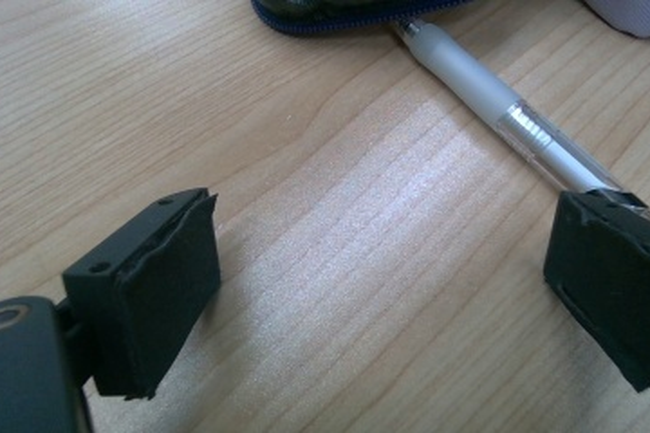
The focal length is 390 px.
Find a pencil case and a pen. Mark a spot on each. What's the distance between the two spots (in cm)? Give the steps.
Pencil case: pixel (300, 18), depth ≈ 12.6 cm
Pen: pixel (560, 159), depth ≈ 10.6 cm
Offset across the image ≈ 8.8 cm
Depth offset = 12.6 - 10.6 = 2.0 cm
Total distance = √(offset across the image² + depth offset²) = √(8.8² + 2.0²) = 9.0 cm
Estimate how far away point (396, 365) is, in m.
0.092
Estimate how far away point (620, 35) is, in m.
0.137
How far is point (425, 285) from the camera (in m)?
0.100
